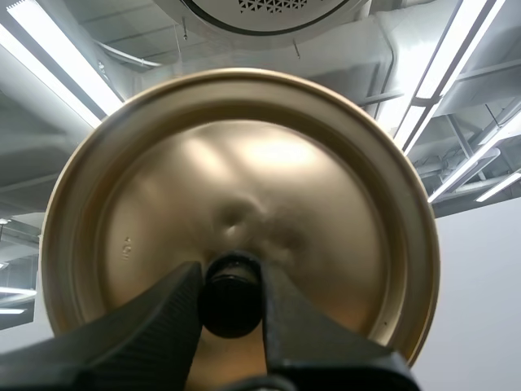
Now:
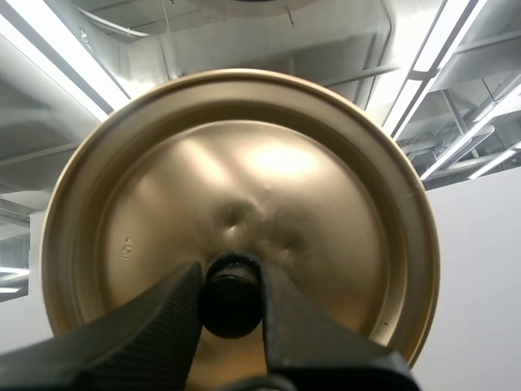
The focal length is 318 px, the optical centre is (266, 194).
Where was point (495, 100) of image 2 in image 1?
[499, 124]
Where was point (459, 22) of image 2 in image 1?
[459, 52]
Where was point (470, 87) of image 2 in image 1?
[474, 112]
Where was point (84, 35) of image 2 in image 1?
[101, 66]
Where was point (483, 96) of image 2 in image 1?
[487, 120]
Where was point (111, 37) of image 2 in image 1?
[126, 66]
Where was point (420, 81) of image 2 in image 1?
[423, 107]
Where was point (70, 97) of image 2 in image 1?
[85, 123]
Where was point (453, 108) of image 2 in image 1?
[458, 132]
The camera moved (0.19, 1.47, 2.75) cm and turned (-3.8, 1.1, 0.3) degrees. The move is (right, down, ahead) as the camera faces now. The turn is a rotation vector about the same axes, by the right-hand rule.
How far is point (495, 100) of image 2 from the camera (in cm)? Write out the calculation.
Same point in image 1: (499, 124)
Lens distortion: small
Corrected for the turn = (499, 124) rotated by (3.8, -1.1, -0.3) degrees = (493, 101)
Shift in x = 493 − 495 = -2 px, too small to triangulate
Depth by eye ≈ 330.2 cm
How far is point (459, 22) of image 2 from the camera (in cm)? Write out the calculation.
Same point in image 1: (459, 52)
Lens distortion: small
Corrected for the turn = (459, 52) rotated by (3.8, -1.1, -0.3) degrees = (456, 27)
Shift in y = 27 − 22 = 5 px, too small to triangulate
Depth by eye ≈ 169.7 cm
